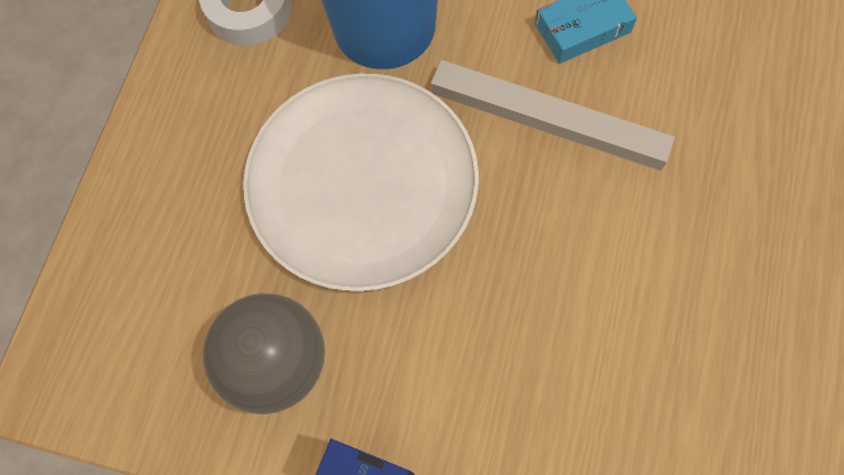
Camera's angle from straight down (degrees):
19 deg
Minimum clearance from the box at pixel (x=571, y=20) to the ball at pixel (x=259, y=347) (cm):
24 cm
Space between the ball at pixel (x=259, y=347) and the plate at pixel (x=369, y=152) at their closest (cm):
2 cm
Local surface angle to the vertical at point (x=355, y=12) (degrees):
3 deg
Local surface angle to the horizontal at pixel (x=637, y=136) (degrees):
0 deg
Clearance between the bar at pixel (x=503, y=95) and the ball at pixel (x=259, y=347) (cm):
17 cm
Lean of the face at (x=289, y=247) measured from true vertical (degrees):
68 deg
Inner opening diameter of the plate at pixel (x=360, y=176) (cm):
14 cm
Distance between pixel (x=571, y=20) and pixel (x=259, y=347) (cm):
30 cm
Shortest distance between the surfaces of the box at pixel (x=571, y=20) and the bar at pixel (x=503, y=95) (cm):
3 cm
